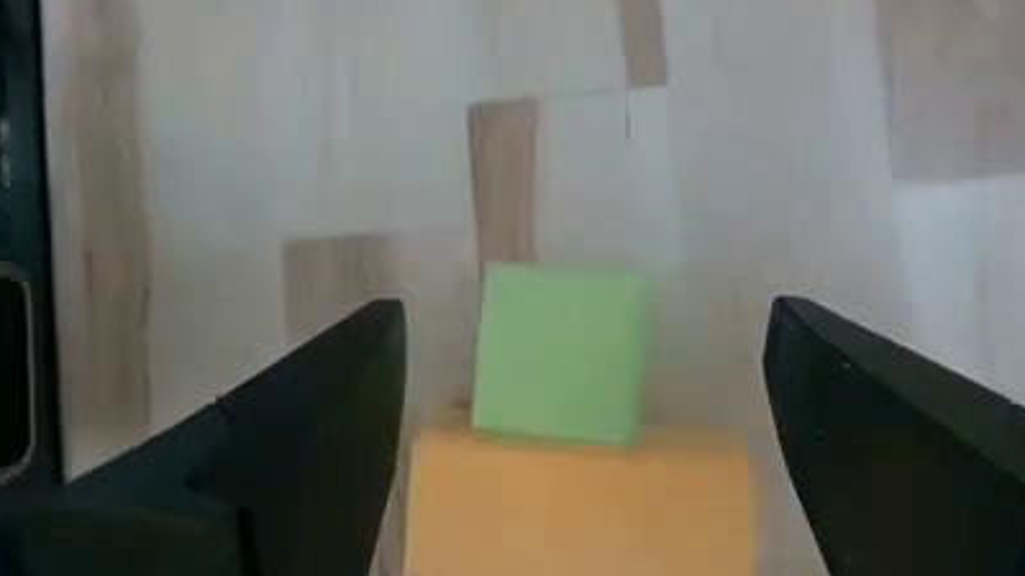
Question: With a gradient filter shading the lower part of the frame, which of the orange bar or the green block located at 562,316 receives heavier shading?
Answer: The orange bar.

Question: In OpenGL-style texture coordinates with v = 0 at the bottom of the image, which has the smaller v, the orange bar or the green block located at 562,316?
Answer: The orange bar.

